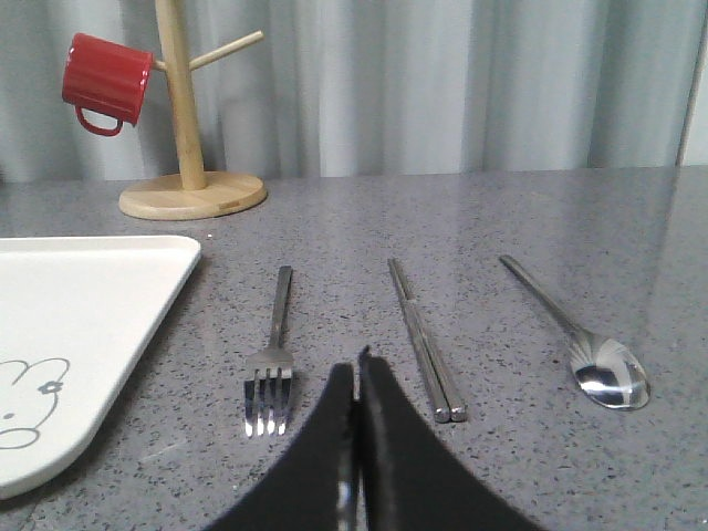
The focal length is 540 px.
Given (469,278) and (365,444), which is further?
(469,278)

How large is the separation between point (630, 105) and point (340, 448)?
702 mm

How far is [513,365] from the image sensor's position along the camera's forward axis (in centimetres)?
29.5

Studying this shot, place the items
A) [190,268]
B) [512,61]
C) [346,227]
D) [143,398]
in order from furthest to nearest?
1. [512,61]
2. [346,227]
3. [190,268]
4. [143,398]

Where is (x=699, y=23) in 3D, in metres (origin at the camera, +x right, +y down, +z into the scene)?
(0.397, -0.261, 0.623)

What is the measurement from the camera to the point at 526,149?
2.223 feet

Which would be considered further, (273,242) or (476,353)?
(273,242)

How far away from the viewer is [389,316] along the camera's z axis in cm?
34.6

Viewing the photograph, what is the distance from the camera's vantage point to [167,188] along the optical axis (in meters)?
0.591

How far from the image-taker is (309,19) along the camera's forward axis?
60.6 centimetres

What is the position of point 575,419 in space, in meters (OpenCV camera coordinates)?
(0.104, 0.077, 0.254)

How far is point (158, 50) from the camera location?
615mm

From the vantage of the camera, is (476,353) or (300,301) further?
(300,301)

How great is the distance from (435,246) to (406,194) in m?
0.156

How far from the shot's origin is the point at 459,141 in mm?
665

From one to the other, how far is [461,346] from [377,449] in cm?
24.0

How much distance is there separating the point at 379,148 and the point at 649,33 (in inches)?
13.08

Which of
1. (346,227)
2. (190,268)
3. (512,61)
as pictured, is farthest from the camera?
(512,61)

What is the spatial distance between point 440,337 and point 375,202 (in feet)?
0.893

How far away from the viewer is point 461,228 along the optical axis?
1.627ft

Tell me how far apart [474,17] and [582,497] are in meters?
0.536

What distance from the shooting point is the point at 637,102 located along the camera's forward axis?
65.9 centimetres

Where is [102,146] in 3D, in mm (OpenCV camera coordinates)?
(-298, -127, 658)
